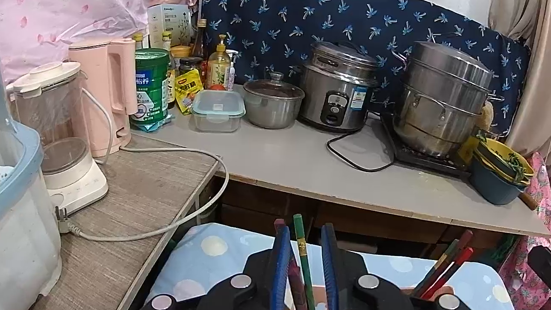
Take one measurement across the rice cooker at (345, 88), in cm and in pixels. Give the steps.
True span ≈ 22.8 cm
Opposite edges: (301, 80), (372, 93)
Apparent span = √((372 − 301)² + (93 − 80)²) = 72 px
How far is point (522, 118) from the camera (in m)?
0.835
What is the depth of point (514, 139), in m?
0.885
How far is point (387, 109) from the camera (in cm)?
107.3
